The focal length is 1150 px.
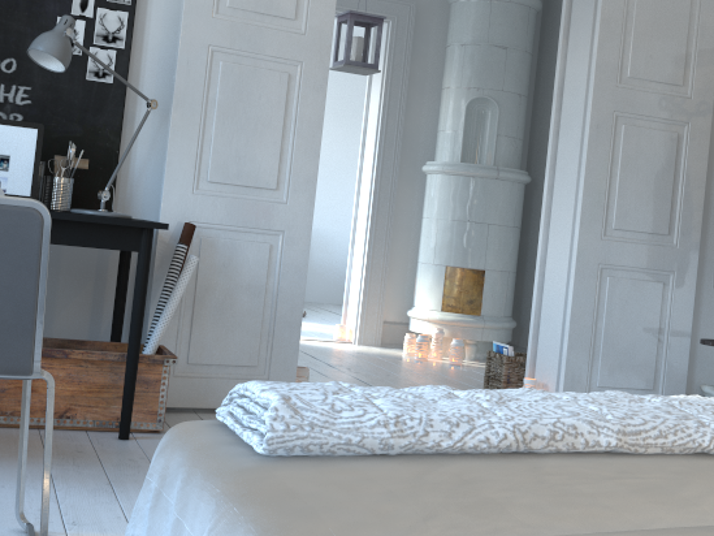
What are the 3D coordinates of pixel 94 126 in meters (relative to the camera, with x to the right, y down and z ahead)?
(-1.05, -0.56, 4.62)

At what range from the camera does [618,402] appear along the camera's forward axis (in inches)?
61.2

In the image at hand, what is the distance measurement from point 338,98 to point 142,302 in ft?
27.8

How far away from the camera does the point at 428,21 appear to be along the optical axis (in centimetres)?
831

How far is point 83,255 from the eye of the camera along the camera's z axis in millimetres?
4701

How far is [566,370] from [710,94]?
4.96 ft

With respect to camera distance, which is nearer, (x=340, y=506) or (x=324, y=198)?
(x=340, y=506)

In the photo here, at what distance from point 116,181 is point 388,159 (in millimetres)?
3732

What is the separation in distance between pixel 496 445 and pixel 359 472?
0.19 metres

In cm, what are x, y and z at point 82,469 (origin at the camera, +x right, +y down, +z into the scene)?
(-83, 60, 356)

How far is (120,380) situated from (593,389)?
7.53 ft

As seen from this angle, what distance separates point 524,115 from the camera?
26.5 feet

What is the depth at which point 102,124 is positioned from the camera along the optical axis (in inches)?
182

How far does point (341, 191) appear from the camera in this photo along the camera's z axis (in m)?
12.3

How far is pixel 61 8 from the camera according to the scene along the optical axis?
455cm

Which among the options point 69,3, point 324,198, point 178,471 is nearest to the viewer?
point 178,471

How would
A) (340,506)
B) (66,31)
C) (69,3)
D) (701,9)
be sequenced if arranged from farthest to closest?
(701,9) → (69,3) → (66,31) → (340,506)

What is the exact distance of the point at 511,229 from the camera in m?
7.97

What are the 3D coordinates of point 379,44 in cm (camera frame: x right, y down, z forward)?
(12, -126, 645)

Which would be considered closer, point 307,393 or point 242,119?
point 307,393

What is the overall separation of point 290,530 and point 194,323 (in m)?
3.70

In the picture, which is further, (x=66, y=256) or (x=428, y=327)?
(x=428, y=327)

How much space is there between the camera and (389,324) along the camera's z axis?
8.34 meters
